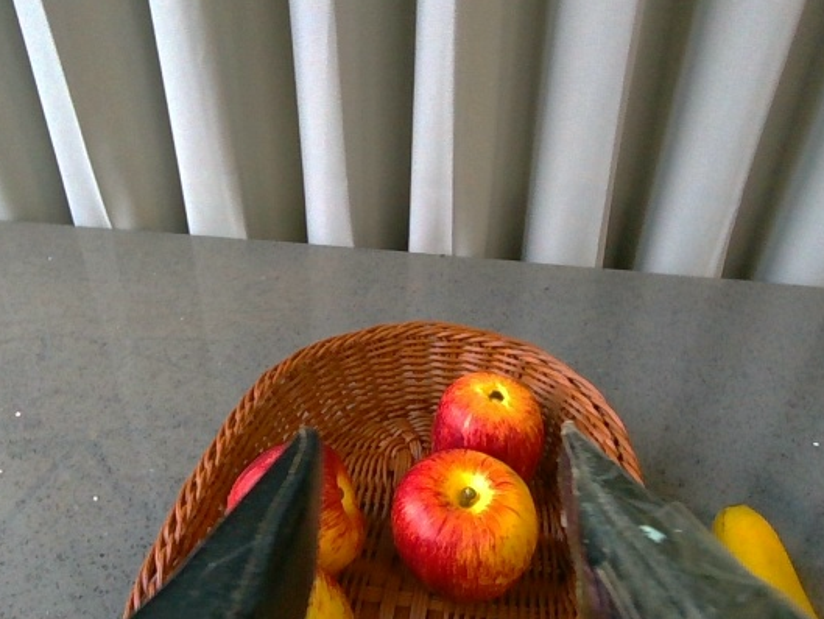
From the hand's current position, the apple basket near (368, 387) is to the left.
The forward distance from the fingertips along the gripper's pointing direction to the apple basket is 29.2cm.
